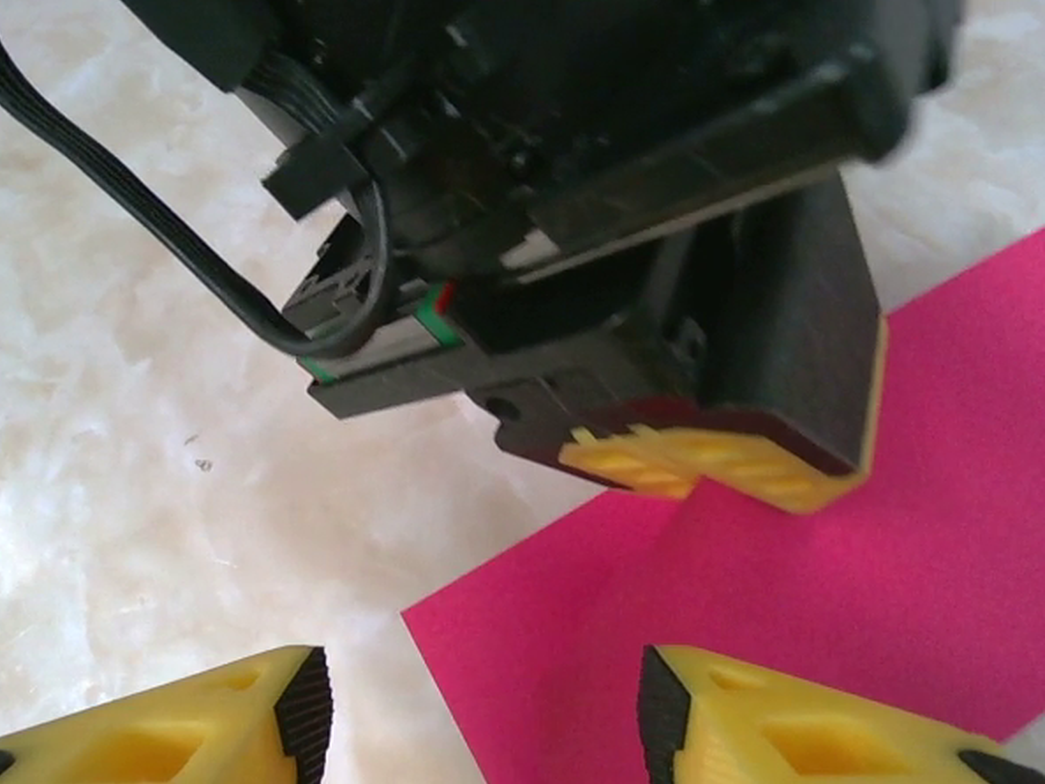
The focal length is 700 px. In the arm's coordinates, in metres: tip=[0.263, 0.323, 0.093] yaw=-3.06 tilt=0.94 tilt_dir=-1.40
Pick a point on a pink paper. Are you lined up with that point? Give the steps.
Pink paper: pixel (897, 596)
Spot straight below the gripper: (525, 725)
Error right in the picture: about 0.093 m
Error up in the picture: about 0.026 m
Picture right, in the arm's axes = (cos(yaw), sin(yaw)) = (cos(-3.06), sin(-3.06)) = (-0.997, -0.082)
Picture up, in the arm's axes = (-sin(yaw), cos(yaw)) = (0.082, -0.997)
Move = error right * picture right + error up * picture up = 0.093 * (-0.997, -0.082) + 0.026 * (0.082, -0.997) = (-0.091, -0.034) m
Target = tip + move = (0.263, 0.323) + (-0.091, -0.034) = (0.172, 0.289) m
Length of the move = sqrt((-0.091)^2 + (-0.034)^2) = 0.097 m
Lined up (within 0.02 m)? 0.097 >= 0.02, so no
